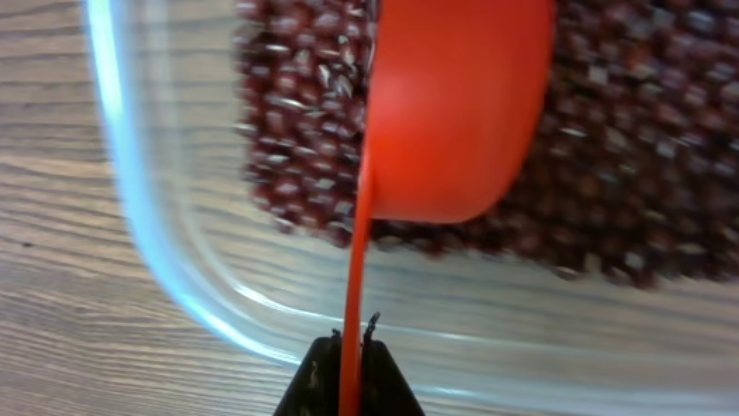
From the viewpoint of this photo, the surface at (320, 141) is 0.121 m away.
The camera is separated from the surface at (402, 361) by 0.189 m.
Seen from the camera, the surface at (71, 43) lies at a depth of 0.162 m.
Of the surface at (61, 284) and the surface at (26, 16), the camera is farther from the surface at (61, 284).
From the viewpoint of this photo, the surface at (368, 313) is 0.183 m away.
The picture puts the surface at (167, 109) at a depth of 0.166 m.
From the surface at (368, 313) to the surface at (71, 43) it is 0.151 m.
